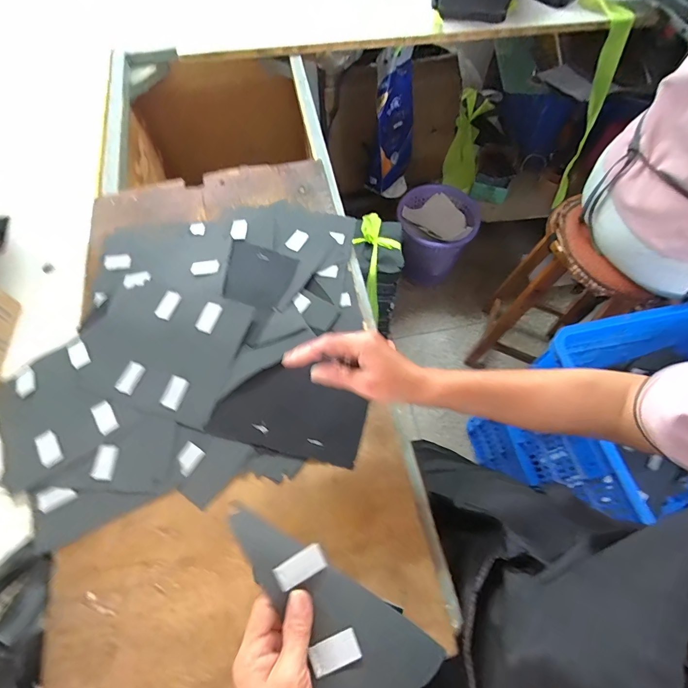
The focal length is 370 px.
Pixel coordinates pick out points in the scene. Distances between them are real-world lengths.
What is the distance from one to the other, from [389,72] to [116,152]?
83.7cm

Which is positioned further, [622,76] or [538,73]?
[538,73]

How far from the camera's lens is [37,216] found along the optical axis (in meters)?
0.651

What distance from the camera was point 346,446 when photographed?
0.446 metres

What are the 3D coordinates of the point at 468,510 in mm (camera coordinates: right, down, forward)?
(162, 215, 472)

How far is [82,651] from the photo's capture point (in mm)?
361

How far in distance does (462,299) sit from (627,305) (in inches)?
26.34

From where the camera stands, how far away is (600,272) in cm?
77.3

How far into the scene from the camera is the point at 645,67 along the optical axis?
100.7 cm

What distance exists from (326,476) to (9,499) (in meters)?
0.363

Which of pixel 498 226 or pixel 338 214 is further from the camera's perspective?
pixel 498 226

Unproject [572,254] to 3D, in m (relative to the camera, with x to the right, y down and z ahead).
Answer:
(0.485, -0.189, 0.785)

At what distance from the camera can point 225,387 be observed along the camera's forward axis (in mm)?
451

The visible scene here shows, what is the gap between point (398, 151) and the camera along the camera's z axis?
135.7 cm

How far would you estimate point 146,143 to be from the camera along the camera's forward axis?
0.991 m

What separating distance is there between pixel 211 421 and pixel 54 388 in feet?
0.723

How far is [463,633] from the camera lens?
36.1 centimetres

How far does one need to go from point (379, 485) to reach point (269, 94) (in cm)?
101.3

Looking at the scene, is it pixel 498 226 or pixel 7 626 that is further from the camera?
pixel 498 226

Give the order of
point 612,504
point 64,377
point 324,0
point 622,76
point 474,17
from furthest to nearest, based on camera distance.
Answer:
point 324,0, point 622,76, point 474,17, point 612,504, point 64,377

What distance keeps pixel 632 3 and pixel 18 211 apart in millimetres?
1380

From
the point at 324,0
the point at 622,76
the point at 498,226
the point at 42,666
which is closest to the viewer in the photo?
the point at 42,666

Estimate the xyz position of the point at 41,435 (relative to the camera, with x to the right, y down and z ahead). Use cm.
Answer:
(-36.4, 11.1, 45.1)
